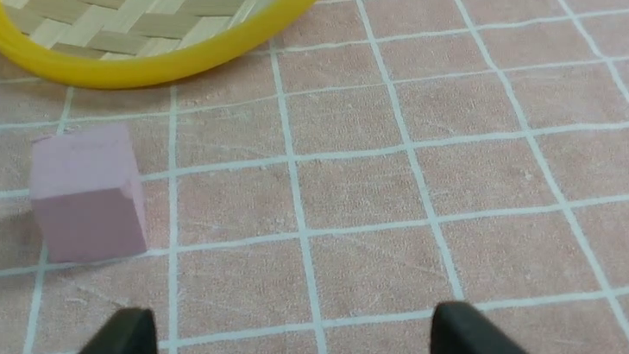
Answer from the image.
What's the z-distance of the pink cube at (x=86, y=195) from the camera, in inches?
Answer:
Around 10.4 in.
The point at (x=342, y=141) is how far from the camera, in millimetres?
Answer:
Close to 328 mm.
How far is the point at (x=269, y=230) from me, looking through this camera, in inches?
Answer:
The camera is 11.5 in from the point at (x=269, y=230).
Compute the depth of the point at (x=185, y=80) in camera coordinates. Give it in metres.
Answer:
That's 0.363 m.
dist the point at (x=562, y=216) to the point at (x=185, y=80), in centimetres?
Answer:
Around 17.6 cm, point to point.
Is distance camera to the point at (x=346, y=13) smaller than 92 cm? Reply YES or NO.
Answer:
YES
